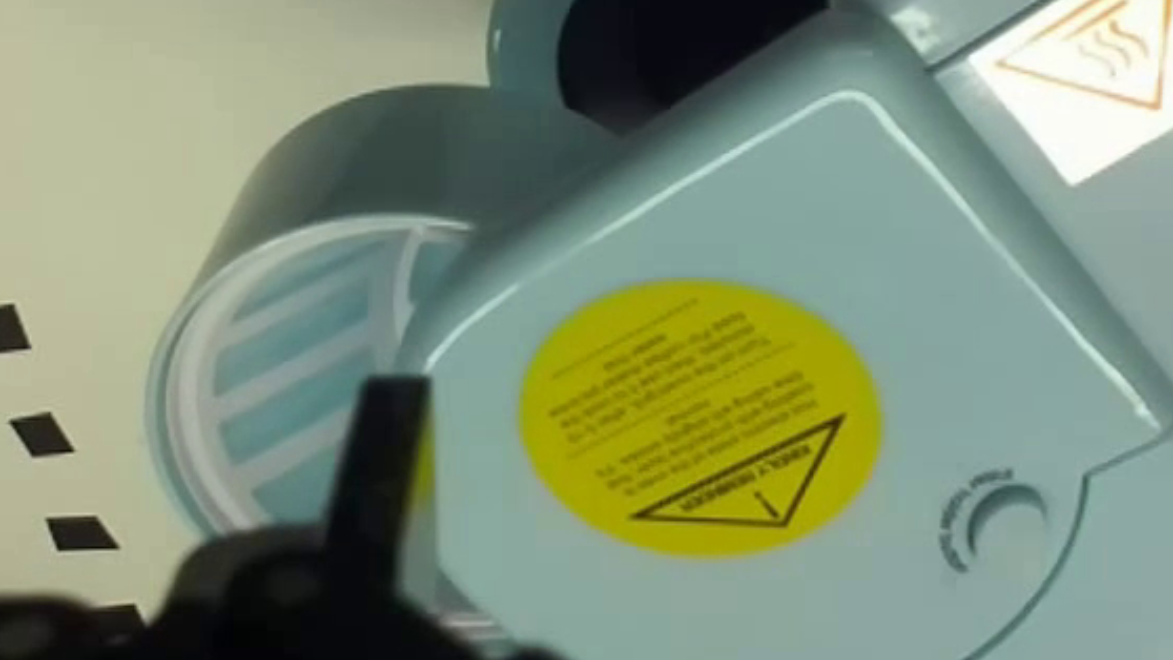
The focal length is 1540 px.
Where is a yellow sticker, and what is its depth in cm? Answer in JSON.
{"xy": [698, 408], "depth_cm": 28.3}
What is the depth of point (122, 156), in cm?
50.2
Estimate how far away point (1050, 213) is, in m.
0.26
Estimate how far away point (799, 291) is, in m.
0.27
